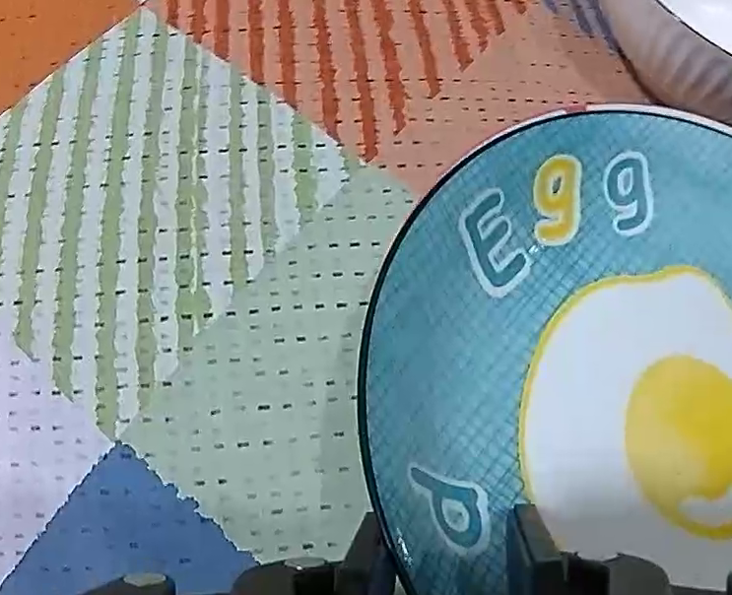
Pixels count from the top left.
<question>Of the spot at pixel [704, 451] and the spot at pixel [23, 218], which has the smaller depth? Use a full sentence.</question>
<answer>Of the spot at pixel [704, 451] and the spot at pixel [23, 218], the one in front from the camera's view is the spot at pixel [704, 451].</answer>
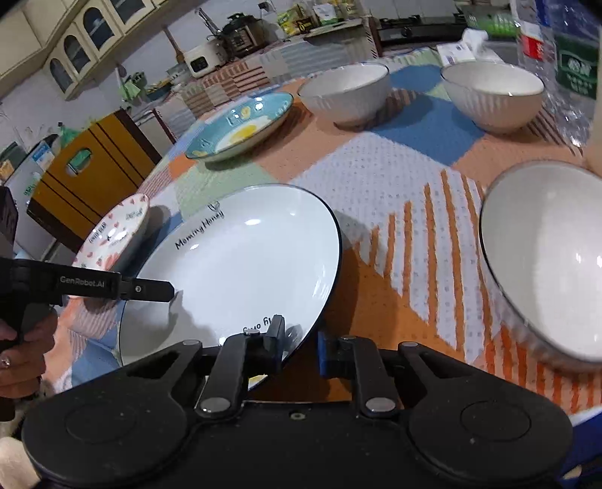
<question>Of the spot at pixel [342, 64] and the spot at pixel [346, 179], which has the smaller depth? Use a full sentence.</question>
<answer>Of the spot at pixel [342, 64] and the spot at pixel [346, 179], the one in front from the camera's view is the spot at pixel [346, 179].</answer>
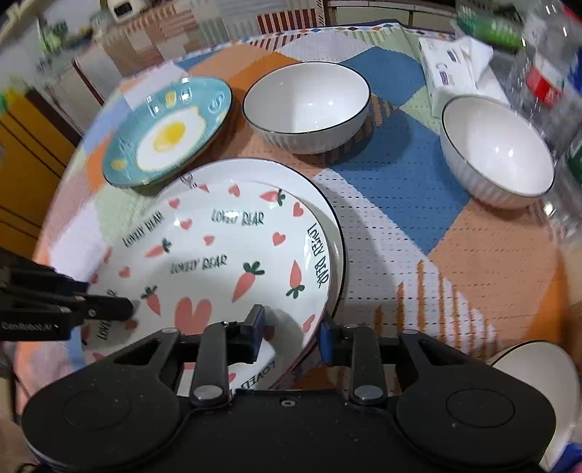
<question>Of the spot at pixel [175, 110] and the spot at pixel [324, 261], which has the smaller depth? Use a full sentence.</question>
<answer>Of the spot at pixel [175, 110] and the spot at pixel [324, 261], the one in front from the camera's view is the spot at pixel [324, 261].</answer>
